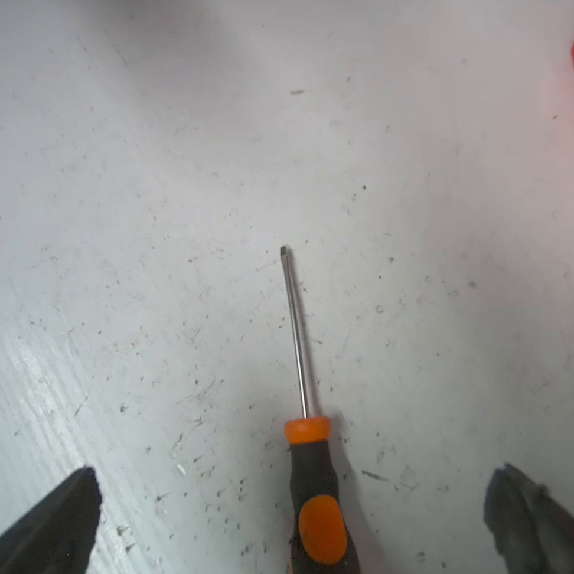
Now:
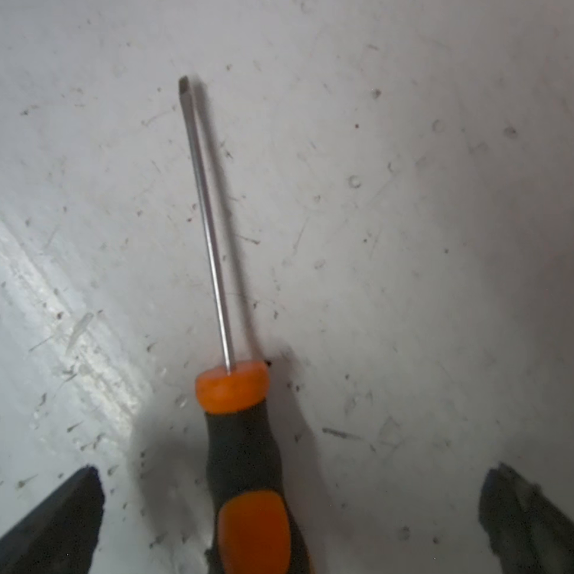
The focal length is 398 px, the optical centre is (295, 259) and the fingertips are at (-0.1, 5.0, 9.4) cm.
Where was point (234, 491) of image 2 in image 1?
[311, 494]
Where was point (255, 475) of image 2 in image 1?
[325, 485]
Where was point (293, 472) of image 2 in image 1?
[343, 501]
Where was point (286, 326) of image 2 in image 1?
[338, 397]
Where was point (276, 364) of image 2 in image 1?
[332, 422]
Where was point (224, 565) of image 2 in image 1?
[304, 545]
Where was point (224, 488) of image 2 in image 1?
[304, 492]
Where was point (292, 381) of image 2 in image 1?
[342, 436]
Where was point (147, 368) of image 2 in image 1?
[248, 420]
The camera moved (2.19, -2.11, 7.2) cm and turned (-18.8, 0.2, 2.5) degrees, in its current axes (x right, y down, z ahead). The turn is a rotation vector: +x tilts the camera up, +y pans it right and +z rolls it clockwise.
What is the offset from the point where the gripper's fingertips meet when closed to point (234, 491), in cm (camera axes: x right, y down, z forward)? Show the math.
Match in image 1: (311, 494)
Lens distortion: small
Corrected for the turn = (311, 494) rotated by (18.8, -0.2, -2.5) degrees = (314, 341)
Parallax in y = 341 - 491 = -150 px
Pixels from centre = 341 - 259 = 82 px
Depth = (focal length * move down - pixels from centre * move ahead) / parallax = (398 * (-2.11) - 82 * 7.2) / (-150) = (-839.78 - 590.4) / (-150) = -1430.18 / (-150) = 9.5 cm
Right of the camera ≈ -1.5 cm
Down from the camera ≈ 5.2 cm
Offset = (right, down, depth) - fingertips = (-1.5, 5.2, 9.5) - (-0.1, 5.0, 9.4) = (-1.4, 0.2, 0.1) cm
Between the fingers? yes
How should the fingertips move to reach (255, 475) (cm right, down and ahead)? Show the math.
Match in image 1: (325, 485)
Lens distortion: small
Corrected for the turn = (325, 485) rotated by (18.8, -0.2, -2.5) degrees = (326, 334)
Parallax in y = 334 - 475 = -141 px
Pixels from centre = 334 - 259 = 75 px
Depth = (focal length * move down - pixels from centre * move ahead) / parallax = (398 * (-2.11) - 75 * 7.2) / (-141) = (-839.78 - 540) / (-141) = -1379.78 / (-141) = 9.8 cm
Right of the camera ≈ -1.0 cm
Down from the camera ≈ 5.0 cm
Offset = (right, down, depth) - fingertips = (-1.0, 5.0, 9.8) - (-0.1, 5.0, 9.4) = (-0.9, 0.0, 0.4) cm
Between the fingers? yes
